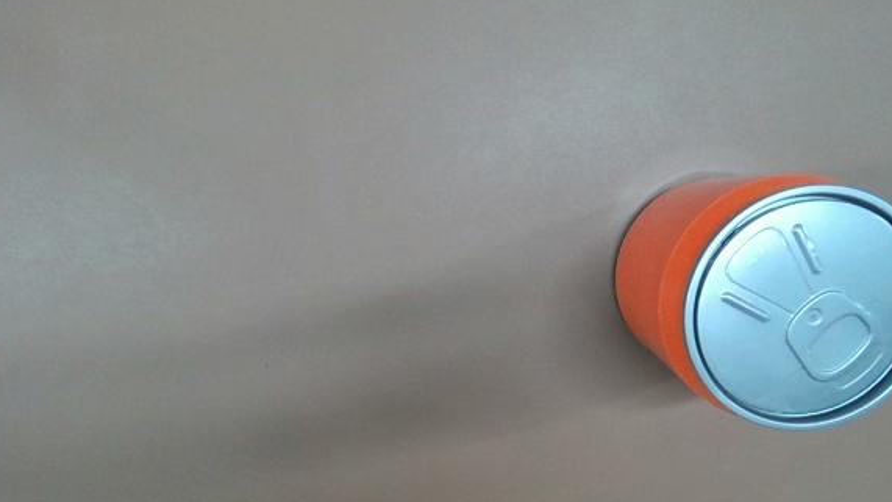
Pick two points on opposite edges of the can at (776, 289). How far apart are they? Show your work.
Real size ≈ 17.0 cm
Opposite edges: (776, 175), (776, 426)
Size in the image = 426 - 175 = 251 px
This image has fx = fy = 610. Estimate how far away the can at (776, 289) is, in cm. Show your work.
Depth = focal length · real size / size in the image = 610 · 17.0 / 251 = 41.3 cm
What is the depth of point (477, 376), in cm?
62.6
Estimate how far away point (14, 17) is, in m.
0.555
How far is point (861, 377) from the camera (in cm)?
40.8
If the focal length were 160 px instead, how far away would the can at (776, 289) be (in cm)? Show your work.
Depth = focal length · real size / size in the image = 160 · 17.0 / 251 = 10.8 cm
